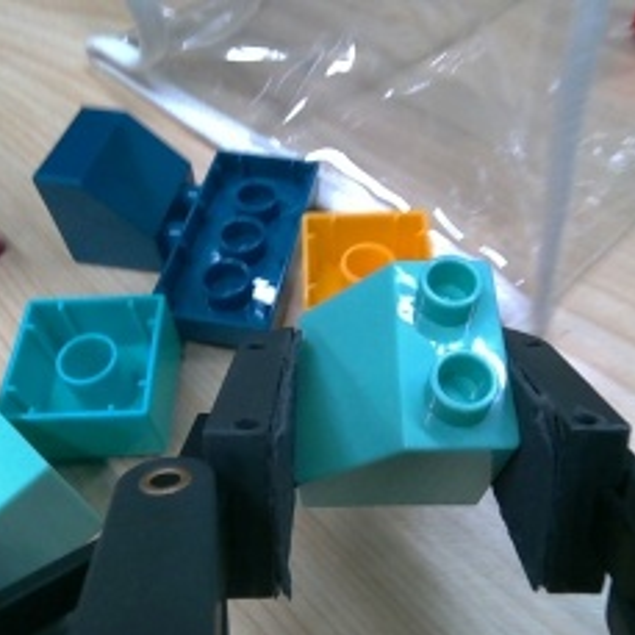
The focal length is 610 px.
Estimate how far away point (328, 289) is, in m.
0.143
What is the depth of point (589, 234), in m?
0.181
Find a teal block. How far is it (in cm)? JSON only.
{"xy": [409, 436], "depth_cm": 7.1}
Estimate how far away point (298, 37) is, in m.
0.244
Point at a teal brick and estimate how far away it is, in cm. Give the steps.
Pixel: (90, 384)
Endpoints: (88, 298), (88, 456)
Size in pixels = 456 − 298 = 158 px
True size ≈ 3.6 cm
Depth = focal length × true size / size in pixels = 610 × 3.6 / 158 = 13.9 cm
